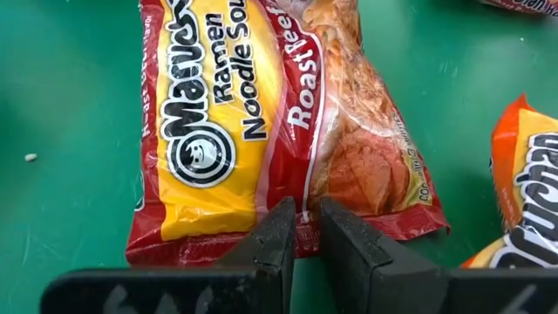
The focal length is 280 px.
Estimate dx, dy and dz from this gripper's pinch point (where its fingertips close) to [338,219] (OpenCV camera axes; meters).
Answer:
(0.007, -0.001, -0.025)

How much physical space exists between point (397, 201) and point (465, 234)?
38 millimetres

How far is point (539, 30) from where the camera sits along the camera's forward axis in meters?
0.215

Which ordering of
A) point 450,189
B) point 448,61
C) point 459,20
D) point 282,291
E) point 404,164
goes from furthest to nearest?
point 459,20, point 448,61, point 450,189, point 404,164, point 282,291

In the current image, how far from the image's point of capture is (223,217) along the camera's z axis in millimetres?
86

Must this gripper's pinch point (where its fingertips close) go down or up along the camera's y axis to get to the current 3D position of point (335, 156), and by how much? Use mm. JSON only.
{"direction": "up", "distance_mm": 20}

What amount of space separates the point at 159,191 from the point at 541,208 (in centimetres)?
11.1

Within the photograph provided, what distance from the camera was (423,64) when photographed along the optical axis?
17.5 cm

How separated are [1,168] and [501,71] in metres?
0.267

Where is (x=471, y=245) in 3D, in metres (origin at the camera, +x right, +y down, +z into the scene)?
(0.076, 0.034, 0.111)

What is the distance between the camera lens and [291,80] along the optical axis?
3.93 inches

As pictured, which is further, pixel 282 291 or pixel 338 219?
pixel 338 219

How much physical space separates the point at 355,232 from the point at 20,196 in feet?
0.385

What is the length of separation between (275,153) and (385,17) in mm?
166

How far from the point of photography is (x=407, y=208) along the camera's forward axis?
103 mm

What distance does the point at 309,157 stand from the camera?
95mm

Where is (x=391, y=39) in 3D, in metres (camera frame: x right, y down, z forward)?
(0.073, -0.080, 0.186)

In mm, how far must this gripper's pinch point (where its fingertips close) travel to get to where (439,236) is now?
55

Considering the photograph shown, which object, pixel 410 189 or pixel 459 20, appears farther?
pixel 459 20

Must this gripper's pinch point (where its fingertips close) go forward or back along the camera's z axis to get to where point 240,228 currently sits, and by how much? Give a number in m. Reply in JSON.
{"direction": "back", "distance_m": 0.020}

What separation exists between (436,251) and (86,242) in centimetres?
12.7

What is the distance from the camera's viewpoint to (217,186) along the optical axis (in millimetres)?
86

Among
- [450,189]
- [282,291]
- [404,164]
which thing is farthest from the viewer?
[450,189]

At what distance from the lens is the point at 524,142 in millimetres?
101

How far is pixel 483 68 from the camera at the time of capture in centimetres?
18.0

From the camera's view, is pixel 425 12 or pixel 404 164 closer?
pixel 404 164

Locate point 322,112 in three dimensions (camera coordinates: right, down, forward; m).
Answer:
(0.014, -0.016, 0.099)
